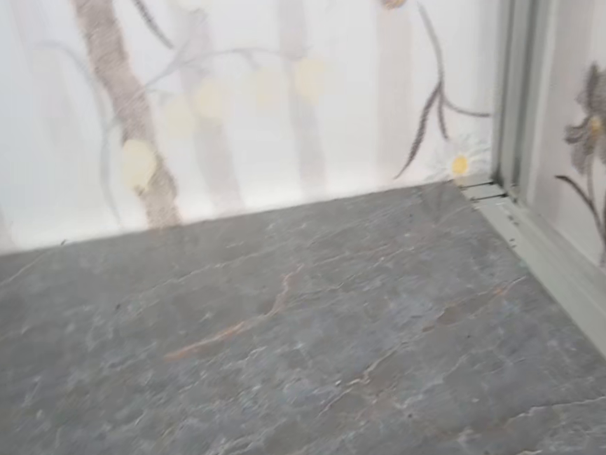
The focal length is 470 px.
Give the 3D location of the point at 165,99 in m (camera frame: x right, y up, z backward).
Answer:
(-0.128, 0.116, -0.481)

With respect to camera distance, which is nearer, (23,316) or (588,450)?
(588,450)

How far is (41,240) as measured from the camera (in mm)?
526

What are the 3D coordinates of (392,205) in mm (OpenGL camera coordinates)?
(91, 20, -460)

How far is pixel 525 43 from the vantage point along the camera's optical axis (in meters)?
0.449

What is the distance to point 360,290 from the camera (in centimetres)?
36.0

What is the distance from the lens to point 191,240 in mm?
456

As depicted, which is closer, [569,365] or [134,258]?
[569,365]

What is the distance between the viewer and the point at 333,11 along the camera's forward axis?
460 mm

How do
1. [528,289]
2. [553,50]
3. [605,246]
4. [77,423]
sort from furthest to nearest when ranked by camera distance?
[553,50]
[605,246]
[528,289]
[77,423]

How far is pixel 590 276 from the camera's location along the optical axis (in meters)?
0.379

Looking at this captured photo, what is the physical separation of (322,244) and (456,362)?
0.552ft

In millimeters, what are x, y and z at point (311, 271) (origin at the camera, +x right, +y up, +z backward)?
(10, -34, -390)

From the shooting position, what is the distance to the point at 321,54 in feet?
1.560

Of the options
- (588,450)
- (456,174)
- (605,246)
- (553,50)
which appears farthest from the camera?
(456,174)

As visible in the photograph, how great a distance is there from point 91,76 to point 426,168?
34.7 centimetres

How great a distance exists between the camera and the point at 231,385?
0.992 ft

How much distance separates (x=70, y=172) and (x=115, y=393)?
10.40 inches

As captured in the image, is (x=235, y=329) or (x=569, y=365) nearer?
(x=569, y=365)

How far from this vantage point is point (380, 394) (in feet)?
0.911

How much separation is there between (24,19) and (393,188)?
0.376 metres

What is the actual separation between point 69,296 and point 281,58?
0.274 metres

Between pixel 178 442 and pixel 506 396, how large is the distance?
18.7cm
